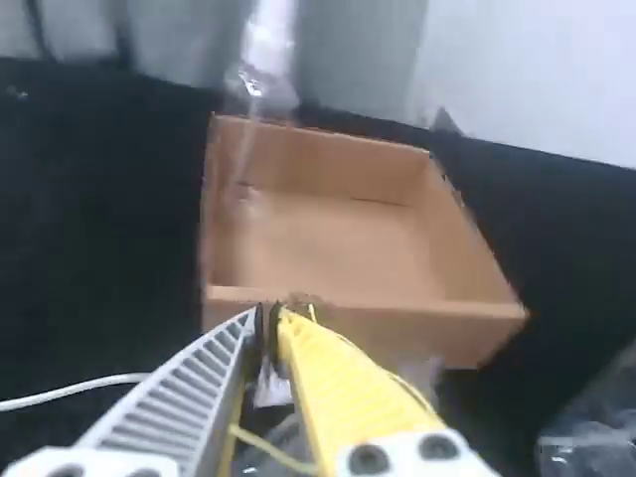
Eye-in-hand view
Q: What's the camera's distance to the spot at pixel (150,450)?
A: Around 7.6 cm
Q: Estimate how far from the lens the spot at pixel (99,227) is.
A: Around 27.9 cm
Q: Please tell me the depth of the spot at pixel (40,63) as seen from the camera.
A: Around 39.8 cm
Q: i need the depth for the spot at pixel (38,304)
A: Around 23.1 cm
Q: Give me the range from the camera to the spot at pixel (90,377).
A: Around 20.8 cm
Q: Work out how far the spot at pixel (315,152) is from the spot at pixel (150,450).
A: Around 26.6 cm
